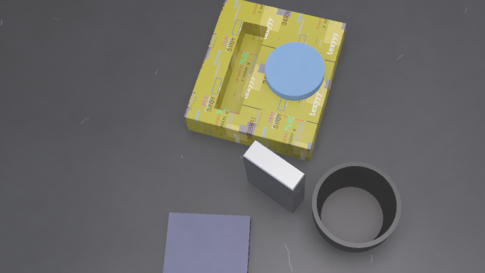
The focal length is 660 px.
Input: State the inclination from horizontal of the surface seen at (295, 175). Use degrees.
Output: 0
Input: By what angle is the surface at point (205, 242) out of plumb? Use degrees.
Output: 90
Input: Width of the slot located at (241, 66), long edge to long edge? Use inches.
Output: 0.8
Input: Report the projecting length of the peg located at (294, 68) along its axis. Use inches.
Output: 0.4
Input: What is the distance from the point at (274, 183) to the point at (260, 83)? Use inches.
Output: 3.6
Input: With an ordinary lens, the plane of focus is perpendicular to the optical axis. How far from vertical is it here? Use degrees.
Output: 69
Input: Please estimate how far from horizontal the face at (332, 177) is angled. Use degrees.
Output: 87
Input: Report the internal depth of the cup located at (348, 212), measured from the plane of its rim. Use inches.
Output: 1.5
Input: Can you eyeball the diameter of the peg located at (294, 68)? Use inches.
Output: 1.8
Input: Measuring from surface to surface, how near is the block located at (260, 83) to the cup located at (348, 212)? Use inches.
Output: 1.0
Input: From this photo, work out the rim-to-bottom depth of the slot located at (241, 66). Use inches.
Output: 0.8
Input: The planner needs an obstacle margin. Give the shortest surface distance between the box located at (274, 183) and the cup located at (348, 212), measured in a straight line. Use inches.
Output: 0.3
